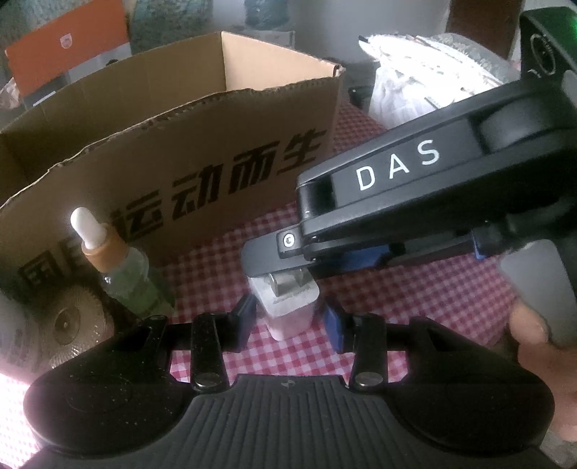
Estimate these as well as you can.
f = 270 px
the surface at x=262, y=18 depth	107.4 cm
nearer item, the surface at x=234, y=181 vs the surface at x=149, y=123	the surface at x=149, y=123
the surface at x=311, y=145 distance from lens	17.5 cm
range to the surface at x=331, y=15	133.8 cm
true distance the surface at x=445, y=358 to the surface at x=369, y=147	6.1 cm
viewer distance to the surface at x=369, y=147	5.5 cm
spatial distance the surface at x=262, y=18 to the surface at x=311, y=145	142.2 cm
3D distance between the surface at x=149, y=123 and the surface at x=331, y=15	192.3 cm
